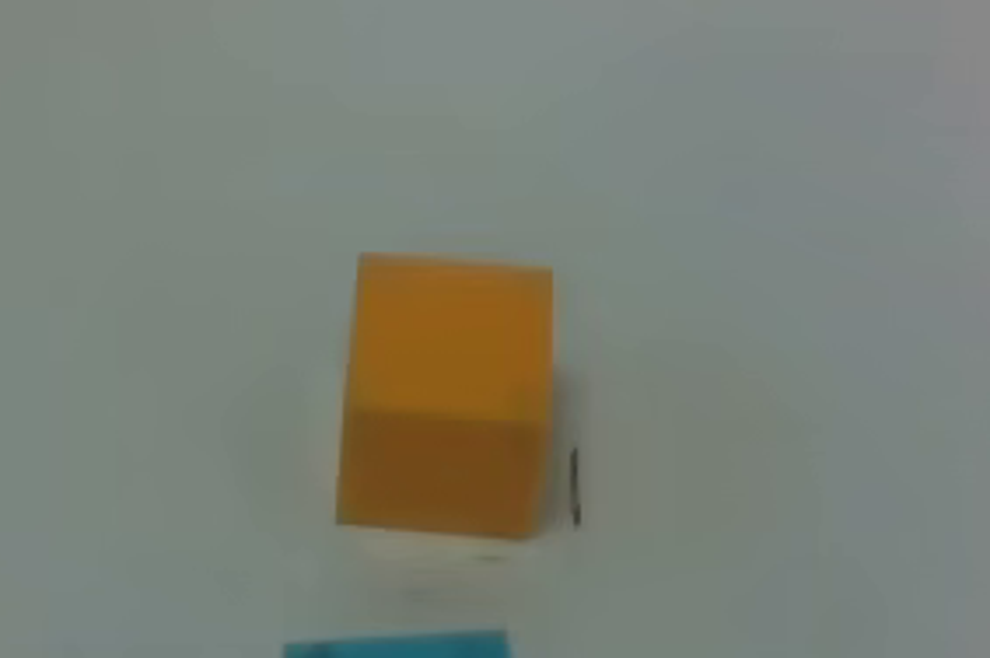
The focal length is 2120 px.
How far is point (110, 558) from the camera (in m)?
0.426
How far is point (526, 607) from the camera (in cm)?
42.2
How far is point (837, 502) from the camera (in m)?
0.442
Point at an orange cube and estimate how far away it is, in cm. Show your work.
Position in the image: (449, 404)
Edge pixels: (439, 529), (460, 263)
Size in pixels = √((460 − 439)² + (529 − 263)²) = 267 px
True size ≈ 5.3 cm
Depth = focal length × true size / size in pixels = 2120 × 5.3 / 267 = 42.1 cm
